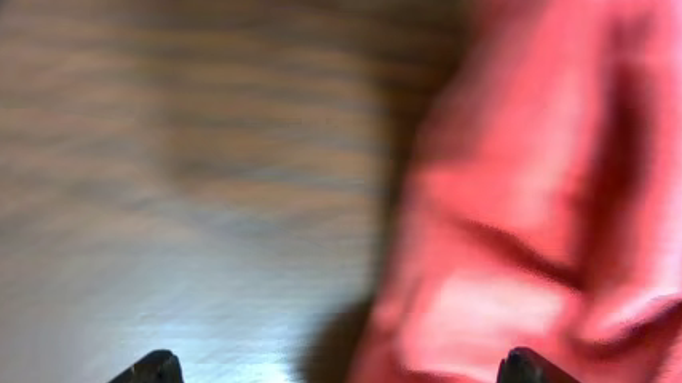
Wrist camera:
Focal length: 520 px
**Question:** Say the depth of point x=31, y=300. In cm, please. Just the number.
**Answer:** 17.2

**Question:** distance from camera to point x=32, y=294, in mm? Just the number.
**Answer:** 172

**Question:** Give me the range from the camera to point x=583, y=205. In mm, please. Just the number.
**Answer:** 156

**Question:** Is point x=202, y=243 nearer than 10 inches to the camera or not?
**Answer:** Yes.

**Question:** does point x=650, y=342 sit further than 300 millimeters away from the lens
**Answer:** No.

